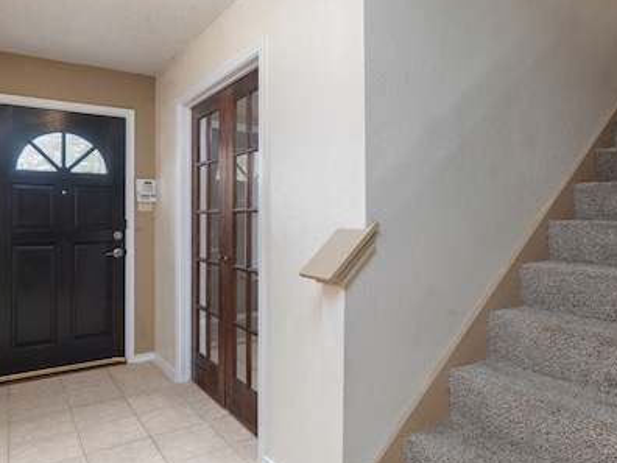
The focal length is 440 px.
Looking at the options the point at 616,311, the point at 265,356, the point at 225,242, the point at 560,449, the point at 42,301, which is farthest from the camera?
the point at 42,301

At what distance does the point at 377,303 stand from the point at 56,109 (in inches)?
117

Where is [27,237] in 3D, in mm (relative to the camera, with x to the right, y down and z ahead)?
(-2111, 45, 3165)

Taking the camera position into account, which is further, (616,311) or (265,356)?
(265,356)

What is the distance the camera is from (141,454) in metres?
2.26

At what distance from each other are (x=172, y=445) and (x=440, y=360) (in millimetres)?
1518

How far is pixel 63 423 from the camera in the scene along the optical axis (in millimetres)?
2573

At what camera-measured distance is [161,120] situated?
11.6 ft

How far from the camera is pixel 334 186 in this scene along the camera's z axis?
1.73 m

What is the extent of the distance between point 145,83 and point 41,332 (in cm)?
217

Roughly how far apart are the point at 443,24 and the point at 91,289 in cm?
310

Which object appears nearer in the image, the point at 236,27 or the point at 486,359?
the point at 486,359

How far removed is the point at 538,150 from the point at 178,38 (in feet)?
7.59

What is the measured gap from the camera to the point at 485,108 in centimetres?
191

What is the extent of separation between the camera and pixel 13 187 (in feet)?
10.2

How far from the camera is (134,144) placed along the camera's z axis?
11.7 feet

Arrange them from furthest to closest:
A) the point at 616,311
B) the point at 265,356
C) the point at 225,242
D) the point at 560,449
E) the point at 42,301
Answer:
the point at 42,301
the point at 225,242
the point at 265,356
the point at 616,311
the point at 560,449

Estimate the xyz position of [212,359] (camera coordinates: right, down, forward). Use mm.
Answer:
(-655, 860, 2949)

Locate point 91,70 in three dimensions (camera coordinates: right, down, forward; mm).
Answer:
(-1749, -1290, 3374)

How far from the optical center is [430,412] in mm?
1771

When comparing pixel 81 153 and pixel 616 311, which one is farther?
pixel 81 153

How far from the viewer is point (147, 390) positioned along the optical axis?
306cm

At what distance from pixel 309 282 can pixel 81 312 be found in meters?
2.38
